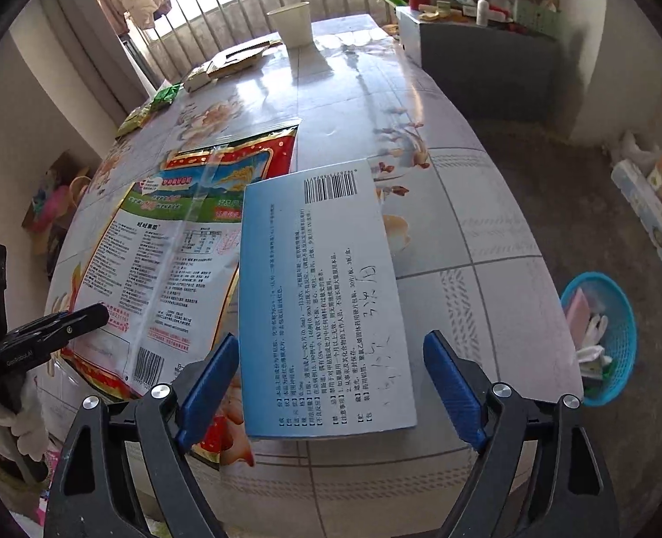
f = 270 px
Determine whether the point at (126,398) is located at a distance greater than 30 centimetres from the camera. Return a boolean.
False
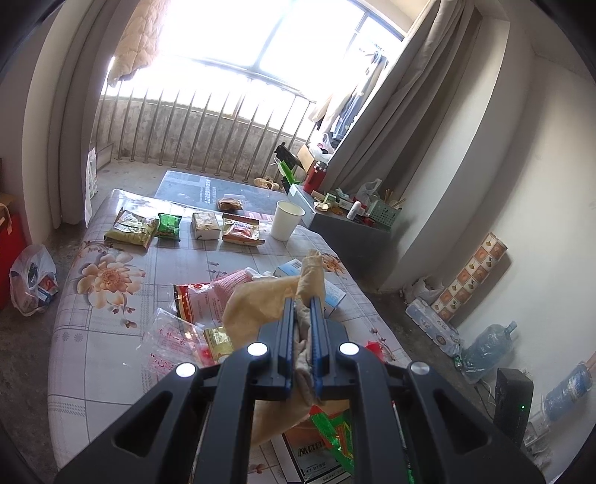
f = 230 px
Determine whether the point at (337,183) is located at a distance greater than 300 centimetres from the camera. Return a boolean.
False
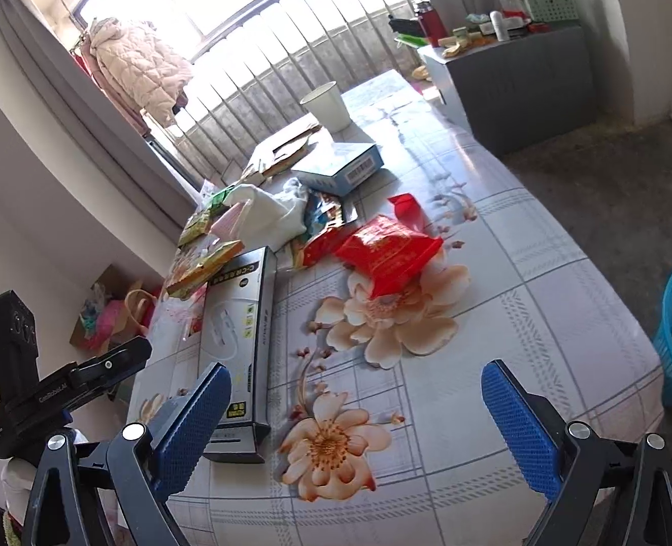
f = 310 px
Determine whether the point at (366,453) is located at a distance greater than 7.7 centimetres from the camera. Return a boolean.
True
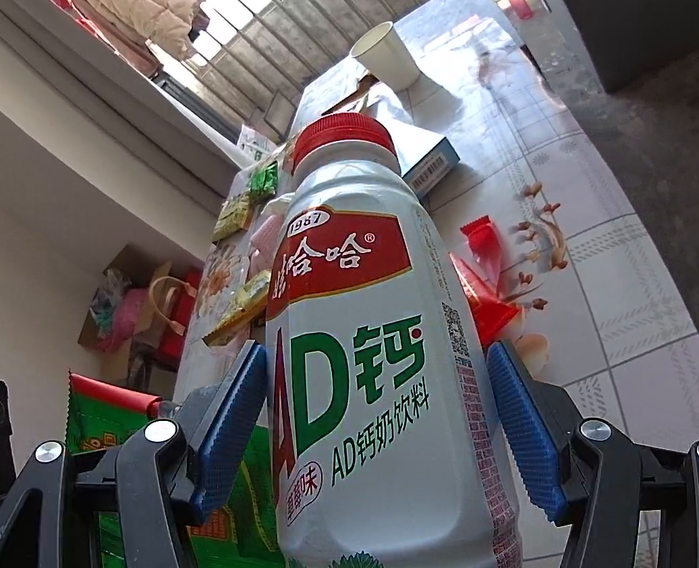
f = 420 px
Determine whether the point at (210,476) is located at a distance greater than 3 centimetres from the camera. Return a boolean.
True
